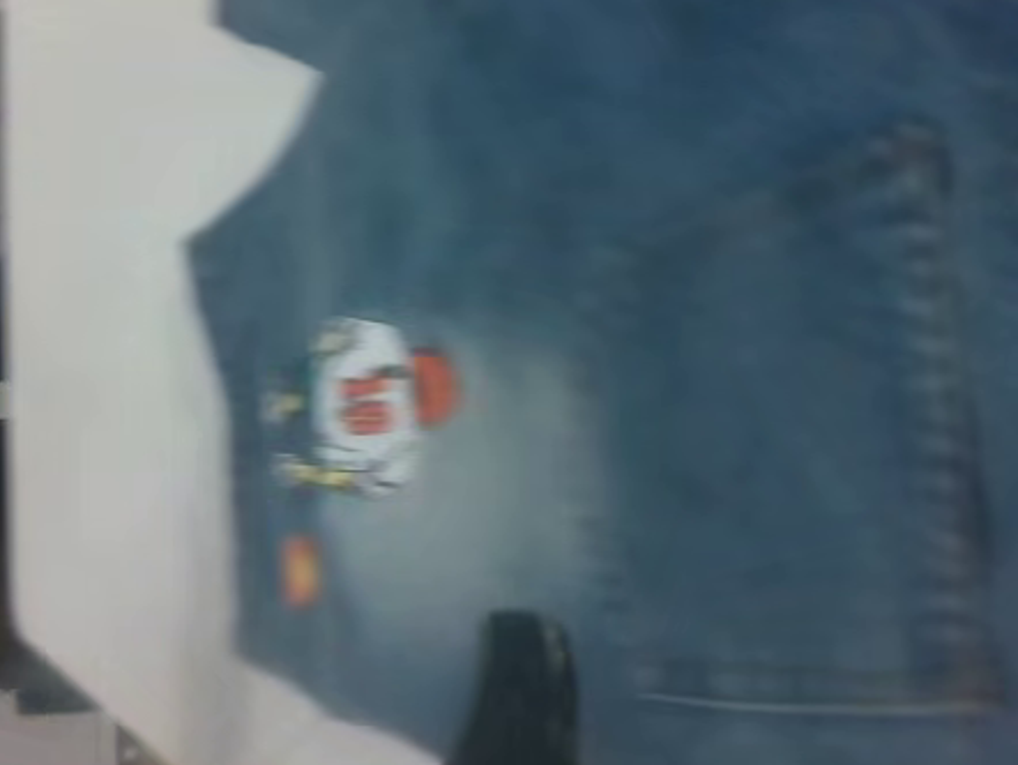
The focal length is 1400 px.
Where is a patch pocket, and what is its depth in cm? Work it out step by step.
Pixel: (775, 372)
Opposite edges: (758, 197), (807, 708)
Size in pixels = √((807 - 758)² + (708 - 197)²) = 513 px
Physical size ≈ 11.5 cm
Depth = focal length × physical size / size in pixels = 1400 × 11.5 / 513 = 31.4 cm
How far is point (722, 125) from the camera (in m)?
0.327
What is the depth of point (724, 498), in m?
0.333
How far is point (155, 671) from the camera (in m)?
0.712
